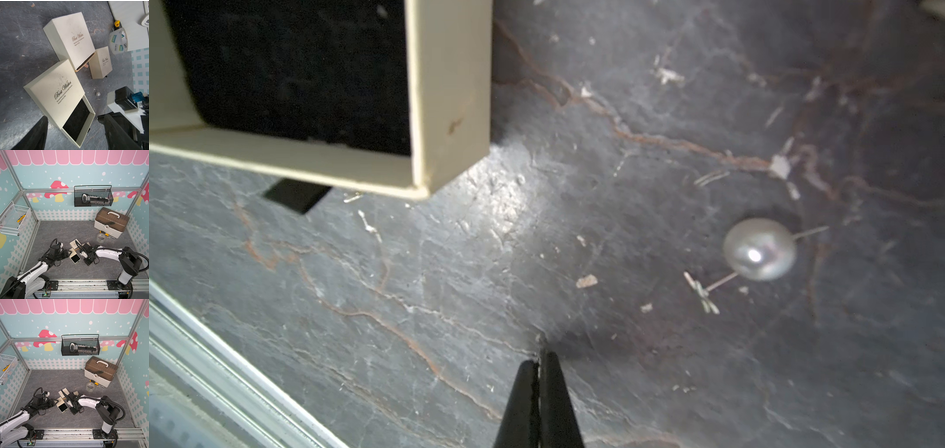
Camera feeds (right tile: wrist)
The open drawer seen at x=449, y=76 is on the left or the right of the end effector?
A) right
B) left
B) left
the white pearl stud earring seen at x=759, y=249 less than 9 centimetres from the end effector fingertips
A) Yes
B) No
A) Yes
Estimate the camera's range to the open drawer seen at x=449, y=76.
A) 3.0 centimetres
B) 5.3 centimetres
B) 5.3 centimetres
